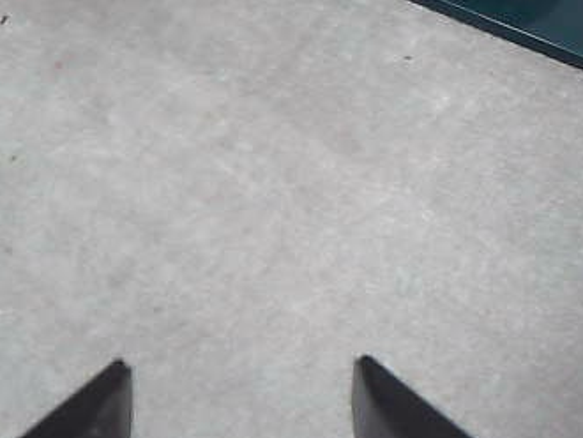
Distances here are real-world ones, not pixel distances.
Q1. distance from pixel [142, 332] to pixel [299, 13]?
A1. 15.6 centimeters

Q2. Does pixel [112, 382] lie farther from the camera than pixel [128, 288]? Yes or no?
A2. no

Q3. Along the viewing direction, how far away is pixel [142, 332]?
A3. 31.6 centimeters

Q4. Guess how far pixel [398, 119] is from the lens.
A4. 32.8 centimeters

